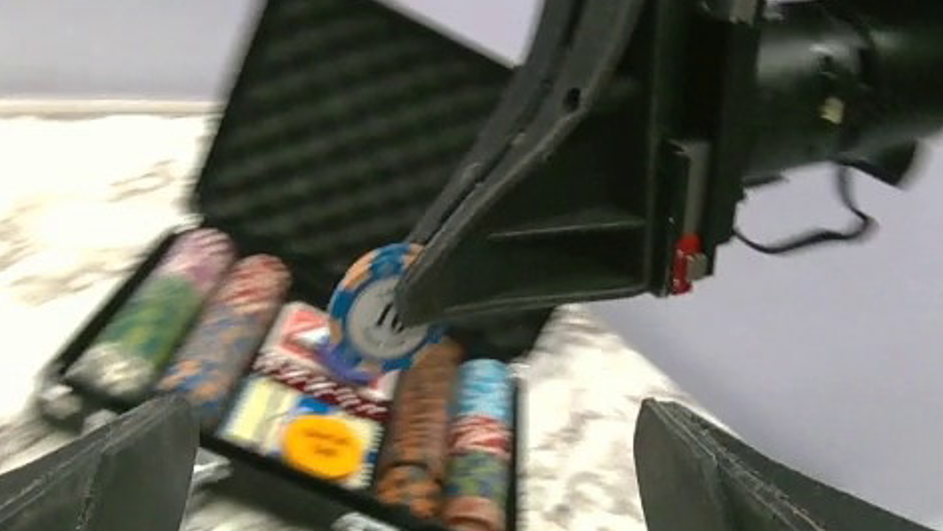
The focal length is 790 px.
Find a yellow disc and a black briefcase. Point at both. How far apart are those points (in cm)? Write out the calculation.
Yellow disc: at (324, 446), depth ≈ 47.1 cm
Black briefcase: at (354, 106), depth ≈ 56.9 cm
Difference in the image plane ≈ 23.1 cm
Depth difference = 56.9 − 47.1 = 9.8 cm
Distance = √(difference in the image plane² + depth difference²) = √(23.1² + 9.8²) = 25.1 cm
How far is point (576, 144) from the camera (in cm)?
22.7
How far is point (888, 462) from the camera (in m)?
0.740
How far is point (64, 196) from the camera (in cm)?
61.0
